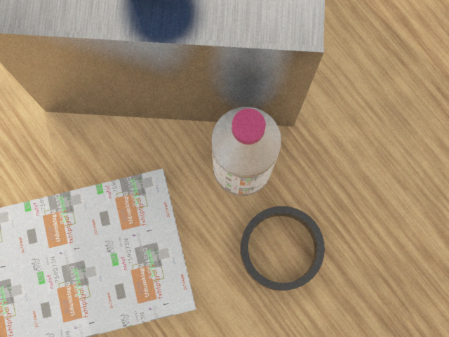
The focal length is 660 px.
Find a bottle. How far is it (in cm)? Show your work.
Position in the image: (245, 150)
Edges: (212, 151), (278, 151)
Size in pixels = 278 - 212 = 66 px
Physical size ~ 6.4 cm
Depth = focal length * physical size / size in pixels = 660 * 6.4 / 66 = 64.0 cm
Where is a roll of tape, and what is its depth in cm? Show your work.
Position in the image: (310, 228)
Edges: (240, 248), (324, 248)
Size in pixels = 324 - 240 = 84 px
Physical size ~ 9.2 cm
Depth = focal length * physical size / size in pixels = 660 * 9.2 / 84 = 72.3 cm
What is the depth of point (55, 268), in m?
0.72
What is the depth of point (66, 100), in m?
0.72
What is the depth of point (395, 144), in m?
0.77
